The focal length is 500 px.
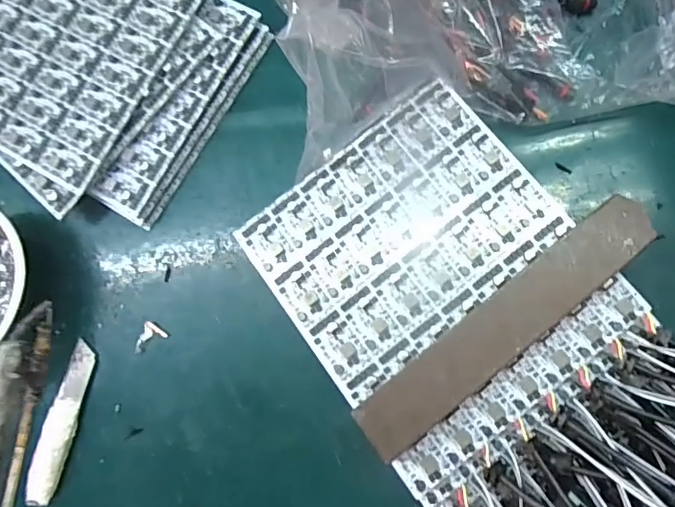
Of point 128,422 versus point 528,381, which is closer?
point 528,381

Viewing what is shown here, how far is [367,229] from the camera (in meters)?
0.32

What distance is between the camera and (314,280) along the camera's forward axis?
1.061 ft

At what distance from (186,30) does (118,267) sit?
18.1cm

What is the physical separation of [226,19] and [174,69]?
53 millimetres

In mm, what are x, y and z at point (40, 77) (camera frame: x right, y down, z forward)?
(-214, -130, 391)

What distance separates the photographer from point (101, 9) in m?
0.39

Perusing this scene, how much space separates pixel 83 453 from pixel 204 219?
178 millimetres

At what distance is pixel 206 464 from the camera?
1.143ft

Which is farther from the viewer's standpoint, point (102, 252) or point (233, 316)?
point (102, 252)

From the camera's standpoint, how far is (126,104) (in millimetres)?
375

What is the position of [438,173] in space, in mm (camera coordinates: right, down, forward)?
(68, -53, 317)

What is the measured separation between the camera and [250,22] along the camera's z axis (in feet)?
1.24

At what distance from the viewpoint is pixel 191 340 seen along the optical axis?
36.6 centimetres

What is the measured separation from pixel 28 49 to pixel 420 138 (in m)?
0.30

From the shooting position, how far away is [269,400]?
0.35 metres

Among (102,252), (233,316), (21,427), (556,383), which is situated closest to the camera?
(21,427)

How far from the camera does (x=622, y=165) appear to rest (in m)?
0.32

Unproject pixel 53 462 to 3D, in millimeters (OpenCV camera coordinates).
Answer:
(-184, 137, 362)

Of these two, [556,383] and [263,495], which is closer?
[556,383]

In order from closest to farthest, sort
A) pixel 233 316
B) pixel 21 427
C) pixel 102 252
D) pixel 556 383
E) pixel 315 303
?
pixel 21 427, pixel 556 383, pixel 315 303, pixel 233 316, pixel 102 252

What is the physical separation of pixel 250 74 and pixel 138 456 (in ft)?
0.93

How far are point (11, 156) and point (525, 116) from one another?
0.37m
